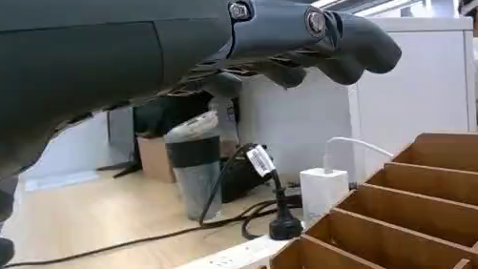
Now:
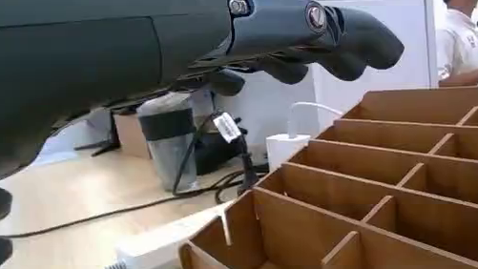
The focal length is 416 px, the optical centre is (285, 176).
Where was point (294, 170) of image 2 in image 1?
[346, 218]
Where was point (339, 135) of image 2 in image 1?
[391, 181]
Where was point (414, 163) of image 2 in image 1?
out of view
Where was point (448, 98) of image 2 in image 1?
out of view
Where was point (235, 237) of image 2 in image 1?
out of view
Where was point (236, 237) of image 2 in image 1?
out of view
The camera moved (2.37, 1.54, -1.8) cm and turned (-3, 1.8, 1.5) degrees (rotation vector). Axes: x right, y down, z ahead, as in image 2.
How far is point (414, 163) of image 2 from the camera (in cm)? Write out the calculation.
In image 1: out of view, so can't triangulate
Estimated depth ≈ 20.1 cm
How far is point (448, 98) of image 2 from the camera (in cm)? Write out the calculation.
In image 1: out of view, so can't triangulate
Estimated depth ≈ 23.6 cm
